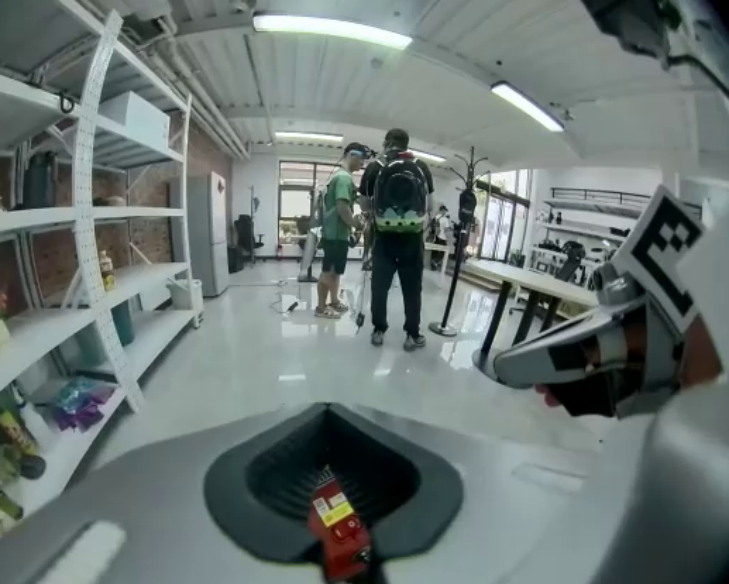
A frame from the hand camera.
Between the spot at (258,164) and the spot at (192,419), which is nearer the lens? Reply in plain English.

That would be the spot at (192,419).

Judging by depth only, is the spot at (223,299) nearer to the viewer than the spot at (458,294)? Write 1 for yes and 0 for no.

1

What's the spatial distance between the spot at (391,248) and the spot at (458,294)? Measure in feet. Reply in plain English.

It comes to 8.3 ft.

